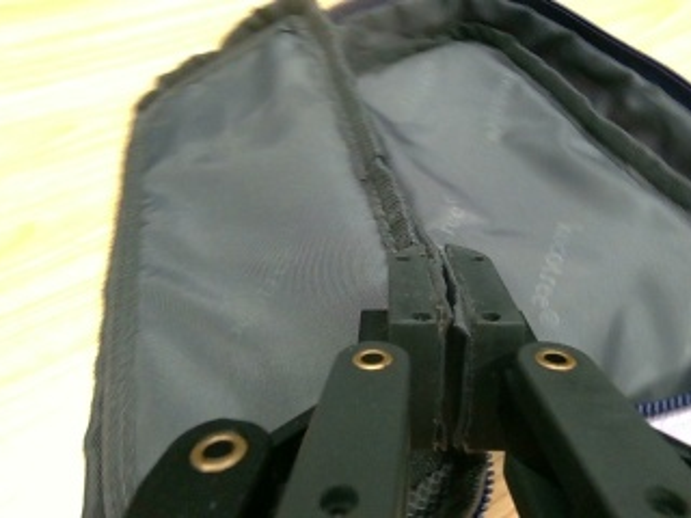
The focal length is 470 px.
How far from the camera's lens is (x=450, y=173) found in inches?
7.56

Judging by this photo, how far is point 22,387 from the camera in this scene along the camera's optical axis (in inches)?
6.19

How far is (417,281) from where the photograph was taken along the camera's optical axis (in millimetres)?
87

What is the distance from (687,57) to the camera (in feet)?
0.833

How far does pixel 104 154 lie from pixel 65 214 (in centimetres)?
3.8

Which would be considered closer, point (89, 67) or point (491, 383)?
point (491, 383)

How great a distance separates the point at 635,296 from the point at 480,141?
0.308 feet

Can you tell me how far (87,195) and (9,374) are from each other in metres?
0.082

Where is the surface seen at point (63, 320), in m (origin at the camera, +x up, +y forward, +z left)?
(-0.021, 0.172, 0.097)

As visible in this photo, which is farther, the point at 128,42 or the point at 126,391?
the point at 128,42

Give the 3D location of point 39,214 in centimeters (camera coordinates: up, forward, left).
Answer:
(1.8, 20.5, 12.6)

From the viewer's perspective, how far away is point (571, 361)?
68mm

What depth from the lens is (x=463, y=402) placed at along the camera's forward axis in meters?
0.079

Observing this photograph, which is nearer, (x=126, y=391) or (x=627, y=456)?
(x=627, y=456)

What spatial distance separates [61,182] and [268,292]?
0.132 metres

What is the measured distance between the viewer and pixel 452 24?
10.36 inches

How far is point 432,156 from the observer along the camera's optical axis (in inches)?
7.82
